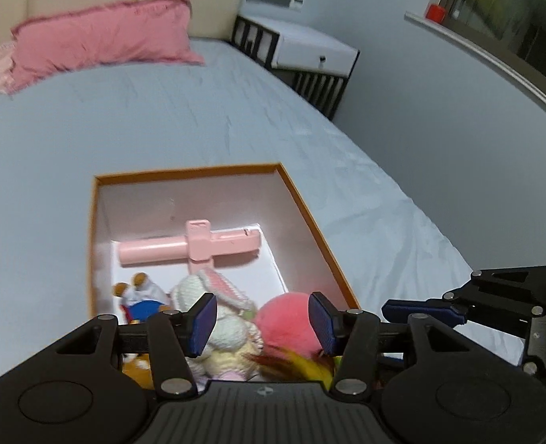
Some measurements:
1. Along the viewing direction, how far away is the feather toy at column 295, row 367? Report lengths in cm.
Looks like 20.4 centimeters.
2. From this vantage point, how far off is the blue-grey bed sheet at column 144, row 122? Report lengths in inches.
22.0 inches, roughly.
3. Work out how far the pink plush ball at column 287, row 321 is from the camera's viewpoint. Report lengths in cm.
Approximately 26.3 centimeters.
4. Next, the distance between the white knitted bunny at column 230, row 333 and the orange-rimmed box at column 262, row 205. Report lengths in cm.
~19.7 centimeters
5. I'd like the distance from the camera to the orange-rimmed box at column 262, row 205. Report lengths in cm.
Its depth is about 39.0 centimeters.
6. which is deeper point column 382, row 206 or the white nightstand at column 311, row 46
The white nightstand at column 311, row 46, by depth.
